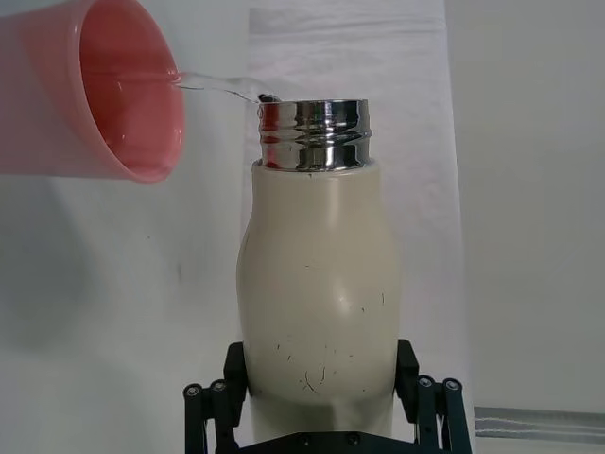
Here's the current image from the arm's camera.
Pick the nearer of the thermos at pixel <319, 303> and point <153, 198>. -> the thermos at pixel <319, 303>
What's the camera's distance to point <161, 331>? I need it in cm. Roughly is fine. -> 30cm
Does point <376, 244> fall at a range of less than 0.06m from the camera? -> no
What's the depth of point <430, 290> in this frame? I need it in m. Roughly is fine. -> 0.51m
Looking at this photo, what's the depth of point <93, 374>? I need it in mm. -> 225mm
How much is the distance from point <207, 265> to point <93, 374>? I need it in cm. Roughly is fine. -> 18cm
